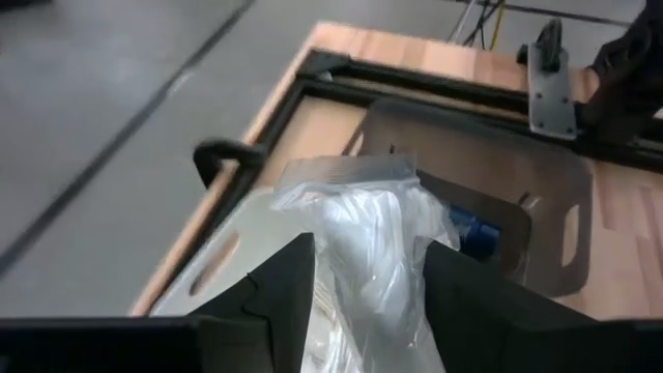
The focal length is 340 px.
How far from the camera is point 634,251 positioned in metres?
0.320

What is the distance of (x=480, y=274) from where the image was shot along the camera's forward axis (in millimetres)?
76

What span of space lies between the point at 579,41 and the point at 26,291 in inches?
107.68

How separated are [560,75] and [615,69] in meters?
0.119

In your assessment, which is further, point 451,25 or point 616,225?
point 451,25

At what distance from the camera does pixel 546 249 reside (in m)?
0.294

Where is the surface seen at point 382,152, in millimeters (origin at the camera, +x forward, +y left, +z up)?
(369, -53, 41)

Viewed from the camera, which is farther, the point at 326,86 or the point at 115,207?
the point at 115,207

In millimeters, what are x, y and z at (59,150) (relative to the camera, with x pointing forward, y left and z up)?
(1479, 1226, 175)

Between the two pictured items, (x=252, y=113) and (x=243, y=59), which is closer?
(x=252, y=113)

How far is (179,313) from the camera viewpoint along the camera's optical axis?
0.227 metres

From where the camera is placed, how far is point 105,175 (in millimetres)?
1398

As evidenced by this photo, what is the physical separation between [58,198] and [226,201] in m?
1.417

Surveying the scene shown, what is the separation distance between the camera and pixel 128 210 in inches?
51.06

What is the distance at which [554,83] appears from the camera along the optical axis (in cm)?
42.4

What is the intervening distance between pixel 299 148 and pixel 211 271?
0.187 meters

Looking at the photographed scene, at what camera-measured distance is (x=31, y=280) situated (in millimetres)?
1148

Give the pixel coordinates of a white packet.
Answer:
(363, 249)
